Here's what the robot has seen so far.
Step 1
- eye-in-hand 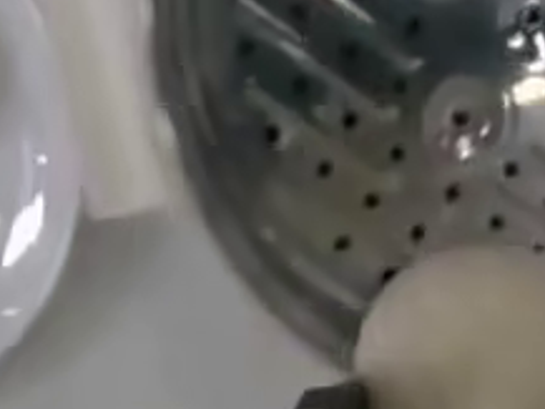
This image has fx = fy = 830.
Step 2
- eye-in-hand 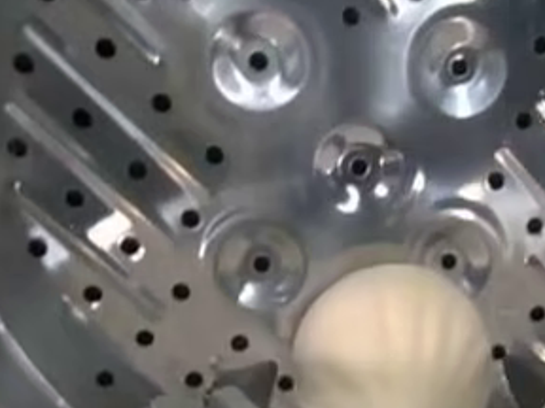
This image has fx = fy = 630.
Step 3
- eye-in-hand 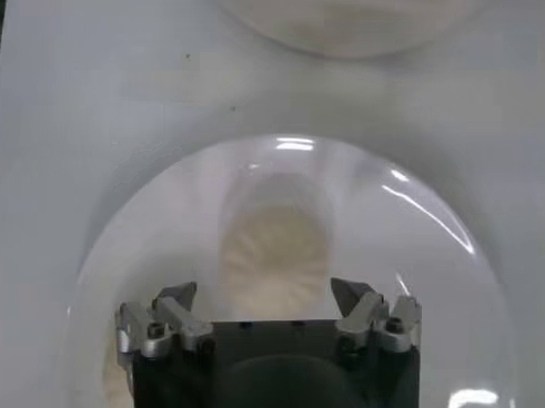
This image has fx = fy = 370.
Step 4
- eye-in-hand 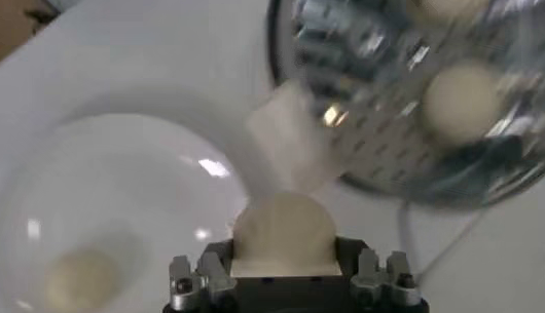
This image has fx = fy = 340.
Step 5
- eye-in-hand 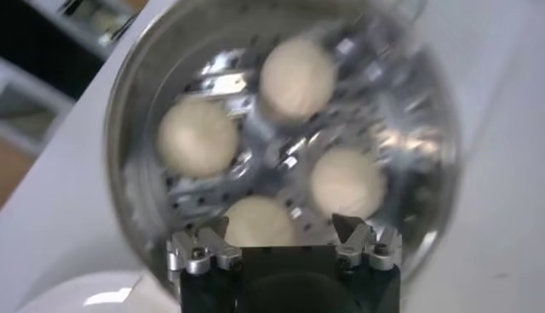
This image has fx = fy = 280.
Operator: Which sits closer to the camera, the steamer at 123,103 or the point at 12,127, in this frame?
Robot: The steamer at 123,103.
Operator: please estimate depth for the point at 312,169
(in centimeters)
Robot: 29.7cm.
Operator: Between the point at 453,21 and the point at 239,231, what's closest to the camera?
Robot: The point at 239,231.
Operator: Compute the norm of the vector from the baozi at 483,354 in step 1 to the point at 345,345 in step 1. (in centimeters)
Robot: 7.4cm.
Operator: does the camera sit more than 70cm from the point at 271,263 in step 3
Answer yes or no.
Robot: No.
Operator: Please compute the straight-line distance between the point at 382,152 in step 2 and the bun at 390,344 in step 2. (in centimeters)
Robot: 7.2cm.
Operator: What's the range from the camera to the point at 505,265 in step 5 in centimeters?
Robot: 48.7cm.
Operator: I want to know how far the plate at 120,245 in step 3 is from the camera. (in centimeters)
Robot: 26.3cm.
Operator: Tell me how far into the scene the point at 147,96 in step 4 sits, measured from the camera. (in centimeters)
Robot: 43.4cm.
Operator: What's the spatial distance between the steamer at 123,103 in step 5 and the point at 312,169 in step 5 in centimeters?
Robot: 18.5cm.
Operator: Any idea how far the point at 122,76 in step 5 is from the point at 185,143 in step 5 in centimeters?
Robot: 6.8cm.
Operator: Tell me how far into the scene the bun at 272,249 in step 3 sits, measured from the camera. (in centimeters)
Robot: 28.6cm.
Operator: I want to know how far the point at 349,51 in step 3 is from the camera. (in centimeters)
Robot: 31.0cm.
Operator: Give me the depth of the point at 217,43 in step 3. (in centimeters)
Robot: 31.2cm.
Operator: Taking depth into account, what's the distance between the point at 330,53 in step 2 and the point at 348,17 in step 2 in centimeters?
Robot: 1.4cm.
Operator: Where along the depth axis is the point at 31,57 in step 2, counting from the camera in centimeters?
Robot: 22.5cm.
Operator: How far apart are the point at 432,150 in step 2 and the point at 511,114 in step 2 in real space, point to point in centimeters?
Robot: 3.3cm.
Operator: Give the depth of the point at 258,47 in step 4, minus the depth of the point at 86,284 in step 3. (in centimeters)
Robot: 20.3cm.
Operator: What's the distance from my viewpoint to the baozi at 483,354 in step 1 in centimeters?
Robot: 22.3cm.
